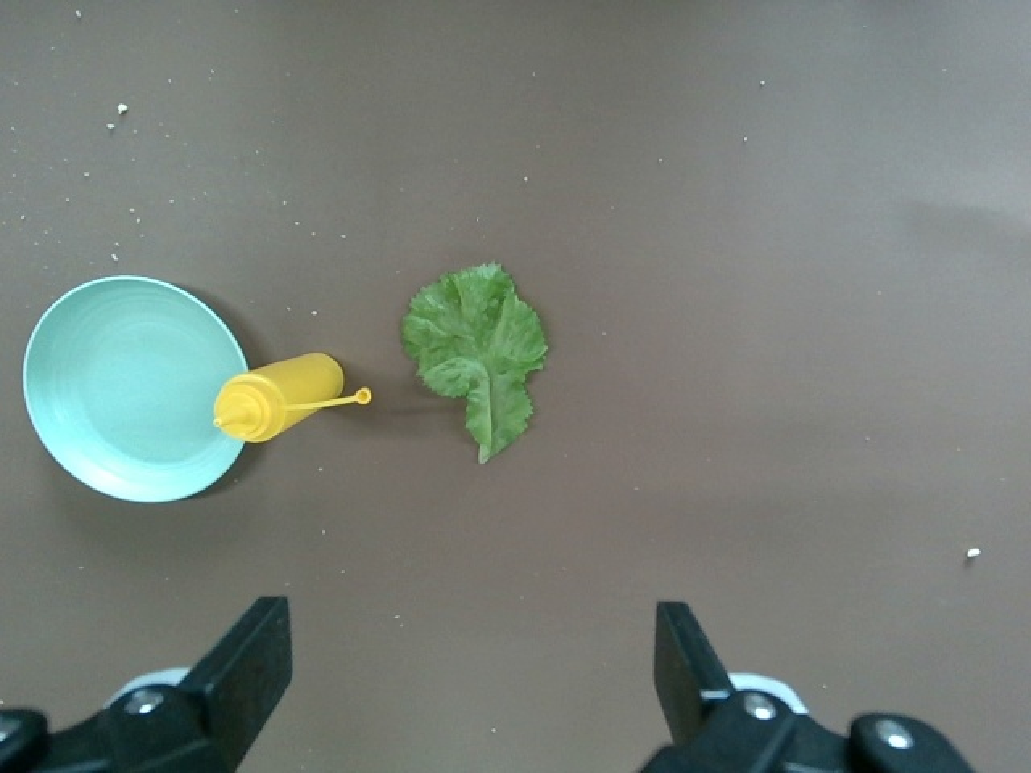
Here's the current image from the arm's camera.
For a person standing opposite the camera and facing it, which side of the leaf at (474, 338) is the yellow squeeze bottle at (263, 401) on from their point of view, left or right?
Right.
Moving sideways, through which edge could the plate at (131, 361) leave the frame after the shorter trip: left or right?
Left.
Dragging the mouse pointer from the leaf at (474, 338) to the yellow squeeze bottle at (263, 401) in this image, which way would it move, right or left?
Left.
